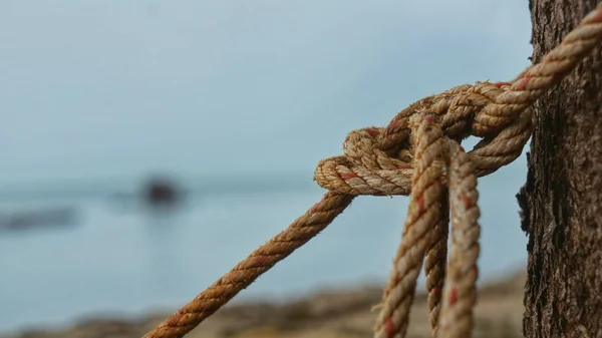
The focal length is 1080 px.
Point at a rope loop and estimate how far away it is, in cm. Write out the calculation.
Location: (457, 122)
Endpoints: (314, 179), (529, 106)
Size in pixels = √((529 − 314)² + (179 − 106)²) = 227 px
Actual size ≈ 14.0 cm
Distance from the camera = focal length × actual size / size in pixels = 1080 × 14.0 / 227 = 66.6 cm
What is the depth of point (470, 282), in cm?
57.1
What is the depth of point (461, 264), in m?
0.575
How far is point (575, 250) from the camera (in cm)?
64.5
